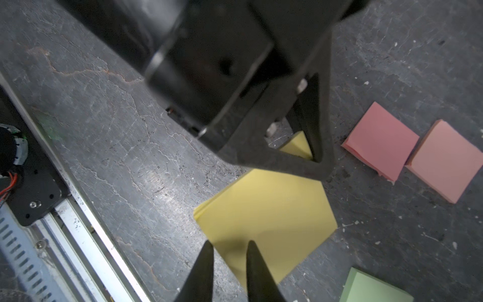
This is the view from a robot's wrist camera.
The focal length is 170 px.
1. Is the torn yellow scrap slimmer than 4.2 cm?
no
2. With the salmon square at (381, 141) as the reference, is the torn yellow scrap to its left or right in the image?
left
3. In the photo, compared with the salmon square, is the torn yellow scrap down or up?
down
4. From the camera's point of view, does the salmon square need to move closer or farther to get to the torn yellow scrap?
closer
